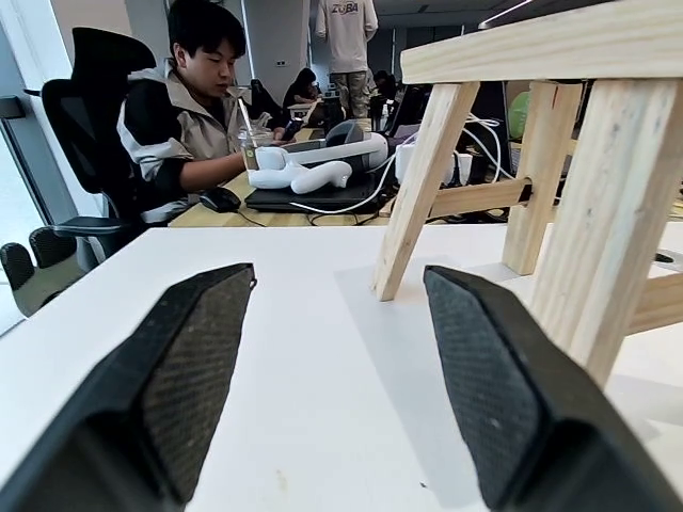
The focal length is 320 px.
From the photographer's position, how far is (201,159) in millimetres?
1020

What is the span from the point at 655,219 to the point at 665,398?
172 millimetres

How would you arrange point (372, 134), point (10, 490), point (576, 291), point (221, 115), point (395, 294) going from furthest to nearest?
point (221, 115) → point (372, 134) → point (395, 294) → point (576, 291) → point (10, 490)

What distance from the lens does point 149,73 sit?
965 mm

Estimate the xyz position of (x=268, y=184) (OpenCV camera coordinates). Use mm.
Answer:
(-145, -166, 661)

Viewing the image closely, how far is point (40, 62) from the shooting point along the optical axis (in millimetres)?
1130

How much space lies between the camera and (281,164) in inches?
26.36

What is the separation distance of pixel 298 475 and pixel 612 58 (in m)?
0.25

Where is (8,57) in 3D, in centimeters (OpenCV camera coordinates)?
(-121.9, -76.4, 113.7)

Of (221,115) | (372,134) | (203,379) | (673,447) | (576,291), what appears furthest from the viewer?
(221,115)

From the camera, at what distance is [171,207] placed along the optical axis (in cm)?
101.1

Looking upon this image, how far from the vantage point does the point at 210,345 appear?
0.239 ft

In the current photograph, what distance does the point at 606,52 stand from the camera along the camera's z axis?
0.13 metres

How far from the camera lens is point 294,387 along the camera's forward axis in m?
0.25

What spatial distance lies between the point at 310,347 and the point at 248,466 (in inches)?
4.15

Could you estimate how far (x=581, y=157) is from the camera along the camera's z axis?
0.15 meters

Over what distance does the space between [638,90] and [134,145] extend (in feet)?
3.63

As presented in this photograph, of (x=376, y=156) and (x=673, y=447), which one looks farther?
(x=376, y=156)

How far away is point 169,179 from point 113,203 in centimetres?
24.7

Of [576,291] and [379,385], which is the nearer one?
[576,291]

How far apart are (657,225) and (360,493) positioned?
193 mm

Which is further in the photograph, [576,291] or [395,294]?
[395,294]

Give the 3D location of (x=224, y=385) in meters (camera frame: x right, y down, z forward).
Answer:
(-0.029, 0.030, 0.081)
